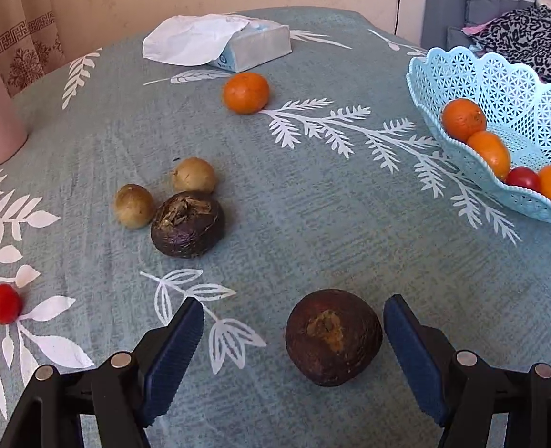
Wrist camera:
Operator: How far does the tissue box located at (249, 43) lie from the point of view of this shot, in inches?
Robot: 11.0 in
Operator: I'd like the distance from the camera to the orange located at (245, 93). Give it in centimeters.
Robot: 22.4 cm
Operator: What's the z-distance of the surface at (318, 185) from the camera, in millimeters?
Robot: 184 mm
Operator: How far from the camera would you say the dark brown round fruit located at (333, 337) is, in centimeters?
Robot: 9.5 cm
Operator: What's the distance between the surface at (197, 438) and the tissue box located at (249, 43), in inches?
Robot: 13.4 in
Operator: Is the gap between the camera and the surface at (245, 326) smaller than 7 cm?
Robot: nope
